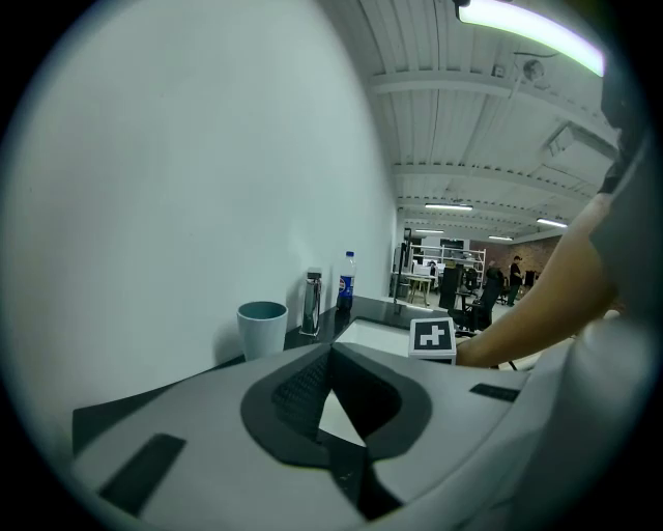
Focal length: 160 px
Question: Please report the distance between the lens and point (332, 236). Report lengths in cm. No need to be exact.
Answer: 74 cm

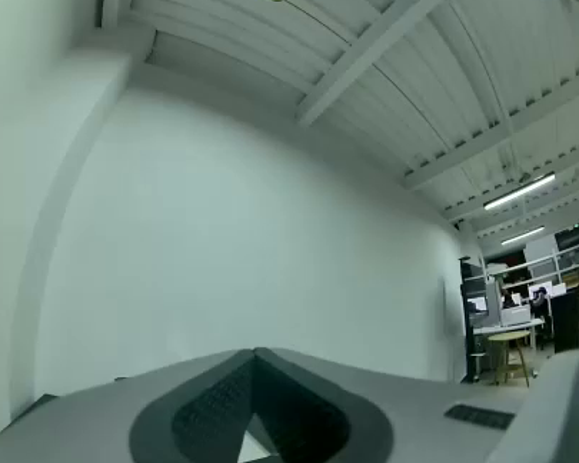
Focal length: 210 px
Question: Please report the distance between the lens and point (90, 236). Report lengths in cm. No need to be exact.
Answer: 75 cm

